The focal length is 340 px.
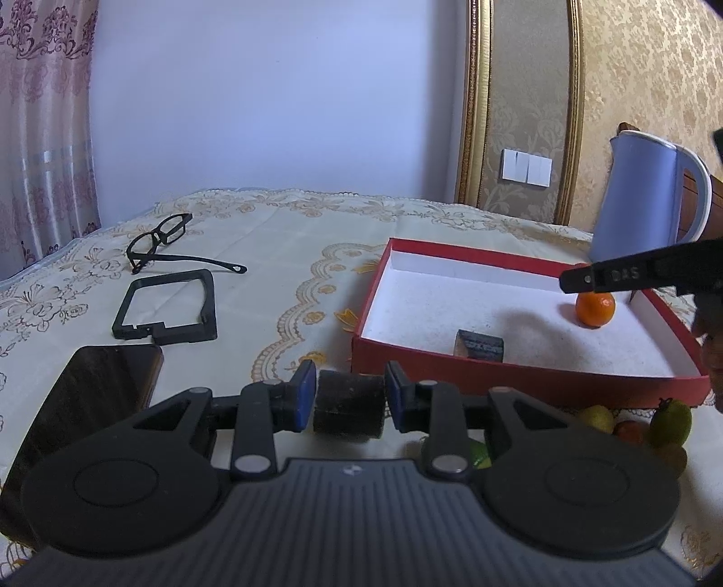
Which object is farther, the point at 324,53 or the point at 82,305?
the point at 324,53

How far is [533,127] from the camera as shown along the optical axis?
80.3 cm

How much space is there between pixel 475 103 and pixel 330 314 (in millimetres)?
796

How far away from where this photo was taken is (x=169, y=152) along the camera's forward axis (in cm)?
89.5

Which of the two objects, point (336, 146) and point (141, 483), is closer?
point (141, 483)

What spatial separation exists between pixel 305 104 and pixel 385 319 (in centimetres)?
82.1

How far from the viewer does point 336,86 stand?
2.765ft

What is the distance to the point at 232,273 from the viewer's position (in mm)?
339

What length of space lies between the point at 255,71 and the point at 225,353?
2.994 feet

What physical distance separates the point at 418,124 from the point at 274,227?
0.65 meters

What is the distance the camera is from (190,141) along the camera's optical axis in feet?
2.90

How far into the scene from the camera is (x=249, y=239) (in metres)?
0.43

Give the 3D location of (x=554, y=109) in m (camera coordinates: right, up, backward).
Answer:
(0.606, 0.528, -0.774)

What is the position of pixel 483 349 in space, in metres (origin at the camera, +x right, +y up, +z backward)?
(0.078, -0.038, -0.186)

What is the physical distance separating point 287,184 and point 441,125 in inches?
19.39

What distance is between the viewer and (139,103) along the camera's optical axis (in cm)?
81.2

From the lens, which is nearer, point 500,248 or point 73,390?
point 73,390

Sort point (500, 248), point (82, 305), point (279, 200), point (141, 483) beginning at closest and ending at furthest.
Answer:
point (141, 483) → point (82, 305) → point (500, 248) → point (279, 200)

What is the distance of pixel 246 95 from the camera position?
0.84 m

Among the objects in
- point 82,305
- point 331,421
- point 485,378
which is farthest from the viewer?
point 82,305

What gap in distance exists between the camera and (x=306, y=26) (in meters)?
0.76

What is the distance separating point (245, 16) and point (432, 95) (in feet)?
2.02

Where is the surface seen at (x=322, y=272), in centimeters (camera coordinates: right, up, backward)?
(-3.1, 1.4, -35.2)
